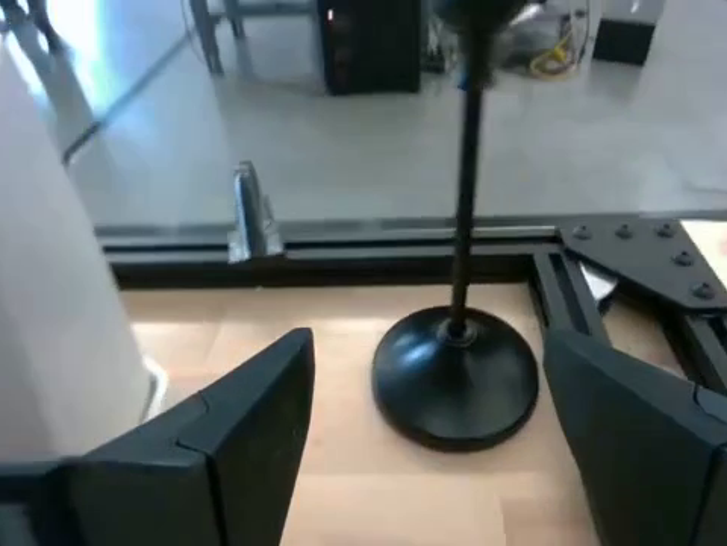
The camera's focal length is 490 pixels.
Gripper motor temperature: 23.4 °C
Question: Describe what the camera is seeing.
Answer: Two dark gripper fingers point towards a black stand on a light wooden surface edged by a black metal frame, with a shiny grey floor and some equipment beyond.

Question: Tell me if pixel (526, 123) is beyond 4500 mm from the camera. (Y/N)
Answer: N.

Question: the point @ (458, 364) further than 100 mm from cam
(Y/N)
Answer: Y.

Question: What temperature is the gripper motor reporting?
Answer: 23.4 °C

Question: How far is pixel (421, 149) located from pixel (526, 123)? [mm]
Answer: 509 mm.

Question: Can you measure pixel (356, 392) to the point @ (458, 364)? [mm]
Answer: 45 mm.

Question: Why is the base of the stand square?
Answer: It isn't square; it's round.

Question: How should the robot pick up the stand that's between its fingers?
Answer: Close the fingers gently around the thin upright pole and lift it slowly, keeping it vertical.

